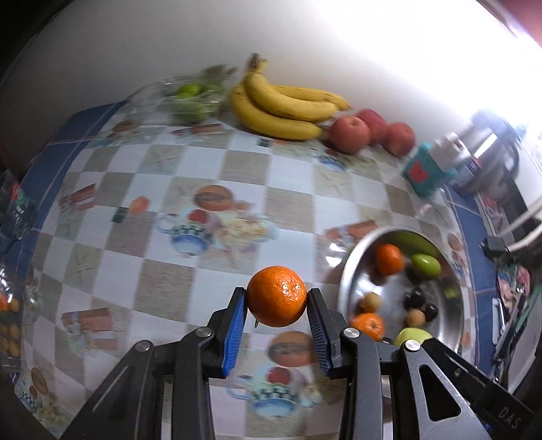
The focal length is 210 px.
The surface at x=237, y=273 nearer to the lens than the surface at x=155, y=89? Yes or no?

yes

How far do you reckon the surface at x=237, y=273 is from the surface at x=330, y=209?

approximately 0.153 meters

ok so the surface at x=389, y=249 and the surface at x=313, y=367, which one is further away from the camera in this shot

the surface at x=389, y=249

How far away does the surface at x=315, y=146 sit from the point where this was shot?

approximately 0.337 meters

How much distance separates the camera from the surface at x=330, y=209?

approximately 0.279 meters

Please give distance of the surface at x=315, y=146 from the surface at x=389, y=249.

approximately 0.217 meters

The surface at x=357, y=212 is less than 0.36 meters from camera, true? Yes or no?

yes

